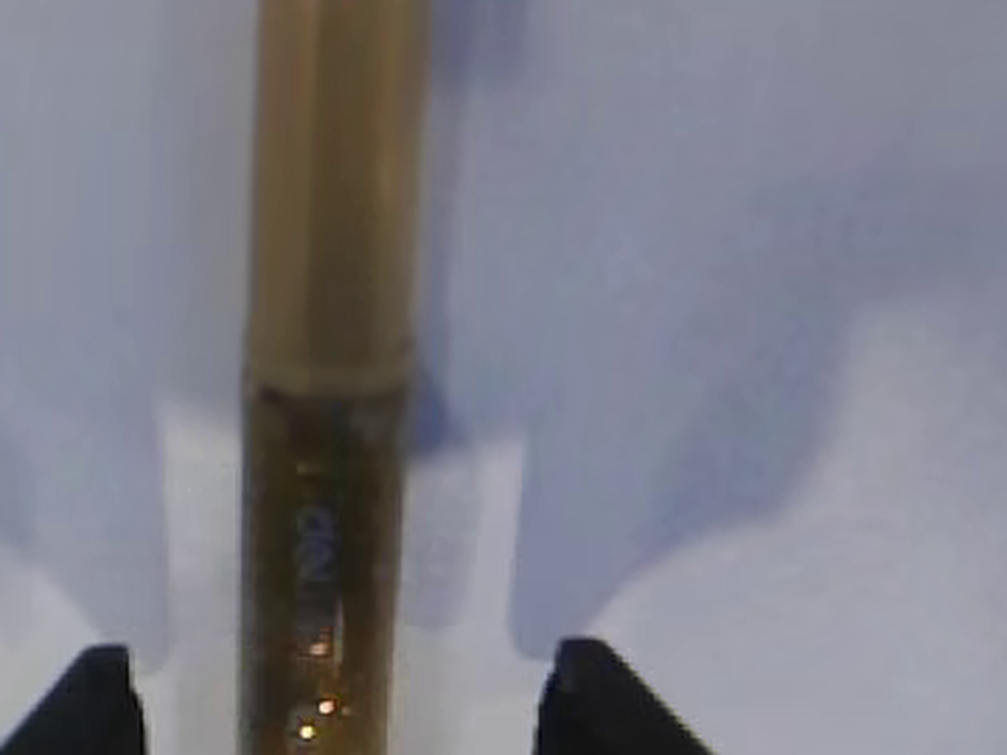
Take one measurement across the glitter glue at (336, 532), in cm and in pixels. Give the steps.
True size ≈ 1.4 cm
Edges: (242, 529), (399, 535)
Size in the image = √((399 - 242)² + (535 - 529)²) = 157 px
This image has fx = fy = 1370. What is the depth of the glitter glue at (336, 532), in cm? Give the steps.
Depth = focal length · true size / size in the image = 1370 · 1.4 / 157 = 12.2 cm
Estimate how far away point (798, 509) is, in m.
0.129
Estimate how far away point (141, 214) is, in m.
0.118
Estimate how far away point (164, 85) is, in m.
0.113
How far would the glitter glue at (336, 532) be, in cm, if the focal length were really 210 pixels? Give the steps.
Depth = focal length · true size / size in the image = 210 · 1.4 / 157 = 1.9 cm
